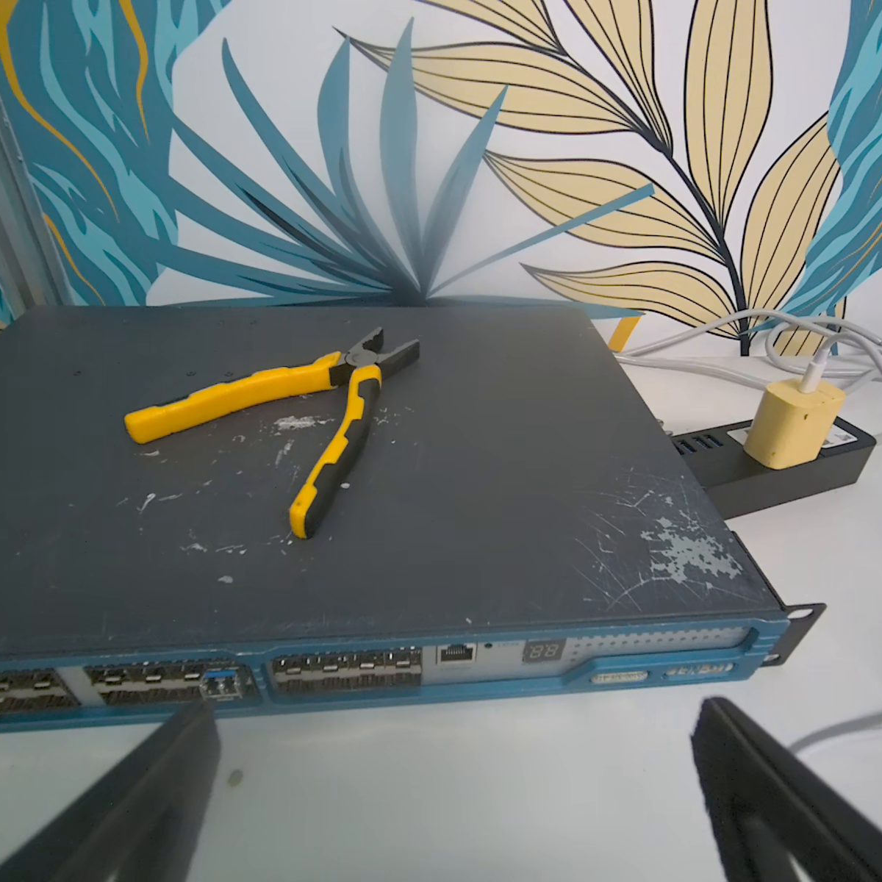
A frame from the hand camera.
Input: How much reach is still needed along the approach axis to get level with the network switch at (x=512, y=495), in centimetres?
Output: 14.5 centimetres
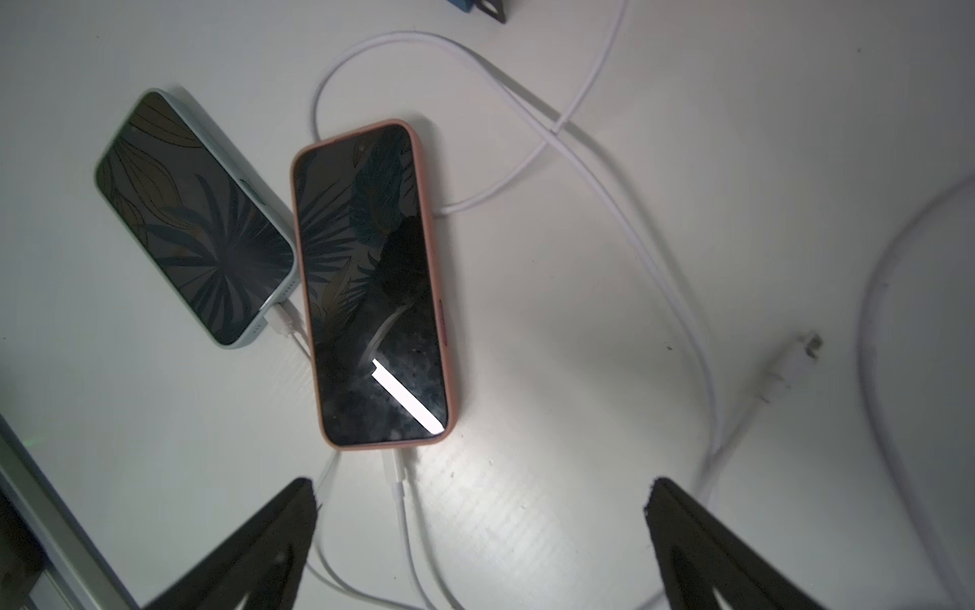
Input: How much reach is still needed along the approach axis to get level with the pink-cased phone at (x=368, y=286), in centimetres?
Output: 9.5 centimetres
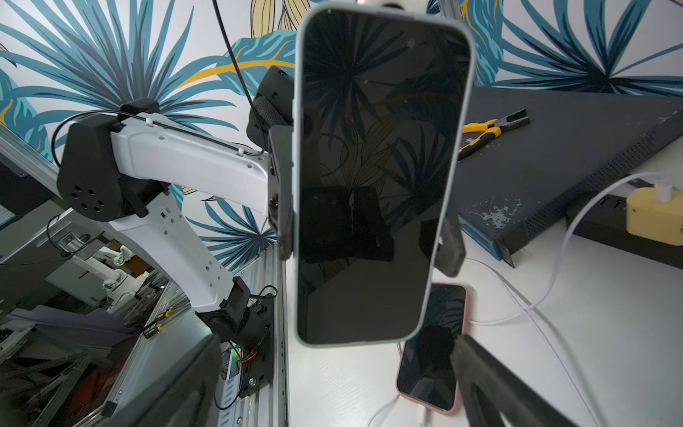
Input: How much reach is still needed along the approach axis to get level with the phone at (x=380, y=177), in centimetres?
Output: 4.0 centimetres
